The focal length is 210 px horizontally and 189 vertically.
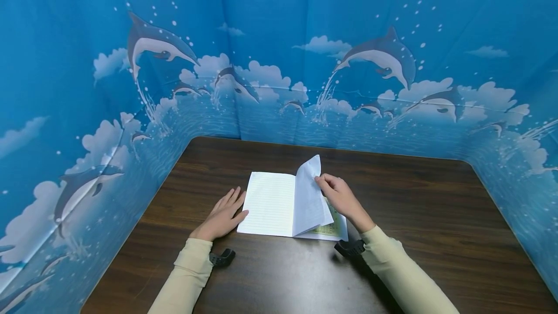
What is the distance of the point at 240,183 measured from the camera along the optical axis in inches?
25.02

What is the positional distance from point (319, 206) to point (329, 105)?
34.5cm

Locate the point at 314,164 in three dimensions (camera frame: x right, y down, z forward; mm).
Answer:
(76, 22, 551)

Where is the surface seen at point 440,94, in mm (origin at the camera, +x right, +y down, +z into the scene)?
(401, -178, 534)

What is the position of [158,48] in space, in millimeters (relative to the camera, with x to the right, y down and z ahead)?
(-316, -300, 514)

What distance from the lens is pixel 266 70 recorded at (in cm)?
53.9

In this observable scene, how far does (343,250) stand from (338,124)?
41.2 centimetres

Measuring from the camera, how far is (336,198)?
441 mm

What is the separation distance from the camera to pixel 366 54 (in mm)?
486

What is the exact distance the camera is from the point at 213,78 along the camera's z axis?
61.6cm

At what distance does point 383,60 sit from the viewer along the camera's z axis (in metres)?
0.49

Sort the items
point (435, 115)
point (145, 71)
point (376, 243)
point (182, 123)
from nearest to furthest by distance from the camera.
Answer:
1. point (376, 243)
2. point (145, 71)
3. point (435, 115)
4. point (182, 123)

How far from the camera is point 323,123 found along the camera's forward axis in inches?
26.70

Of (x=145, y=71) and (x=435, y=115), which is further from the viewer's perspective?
(x=435, y=115)

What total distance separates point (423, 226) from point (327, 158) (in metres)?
0.34

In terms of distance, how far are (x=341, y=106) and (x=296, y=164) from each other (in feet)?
0.81

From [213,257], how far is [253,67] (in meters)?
0.52

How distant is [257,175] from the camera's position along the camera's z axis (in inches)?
25.44

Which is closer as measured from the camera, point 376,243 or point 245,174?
point 376,243

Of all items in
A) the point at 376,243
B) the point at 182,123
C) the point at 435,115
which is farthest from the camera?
the point at 182,123

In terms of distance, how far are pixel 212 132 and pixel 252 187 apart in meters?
0.33

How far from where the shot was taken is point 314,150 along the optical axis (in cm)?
74.8

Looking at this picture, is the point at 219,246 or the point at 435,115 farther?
the point at 435,115
